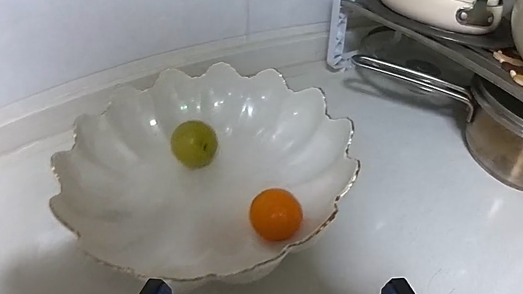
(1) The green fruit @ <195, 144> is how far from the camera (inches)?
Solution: Its depth is about 14.5in.
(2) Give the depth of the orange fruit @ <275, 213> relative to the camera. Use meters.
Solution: The camera is 0.298m from the orange fruit @ <275, 213>.
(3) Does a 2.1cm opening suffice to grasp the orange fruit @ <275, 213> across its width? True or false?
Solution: False
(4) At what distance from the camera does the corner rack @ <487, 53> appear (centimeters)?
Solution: I'd say 35.8cm.
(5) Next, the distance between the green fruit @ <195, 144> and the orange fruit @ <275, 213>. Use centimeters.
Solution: Straight line: 12.6cm.
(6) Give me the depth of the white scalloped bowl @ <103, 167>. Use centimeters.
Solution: The white scalloped bowl @ <103, 167> sits about 35.4cm away.
